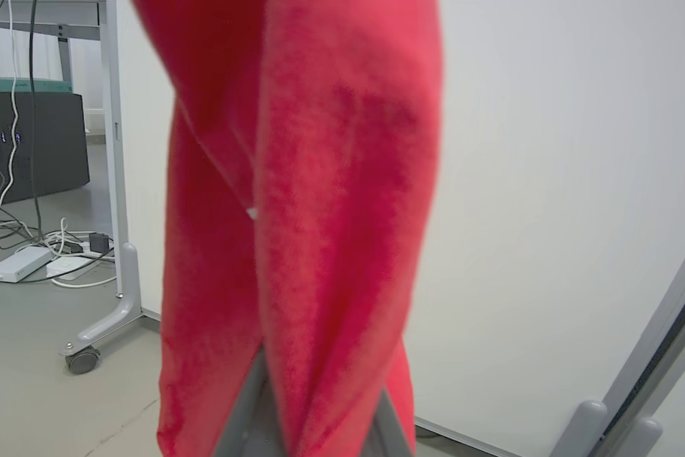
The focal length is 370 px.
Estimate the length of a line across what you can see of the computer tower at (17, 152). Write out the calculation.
Real span ≈ 46.1 cm
Endpoints: (17, 92), (18, 200)
Span in the image = √((18 − 17)² + (200 − 92)²) = 108 px
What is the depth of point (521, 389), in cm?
61.3
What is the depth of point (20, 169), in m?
1.593
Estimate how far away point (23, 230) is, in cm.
137.6
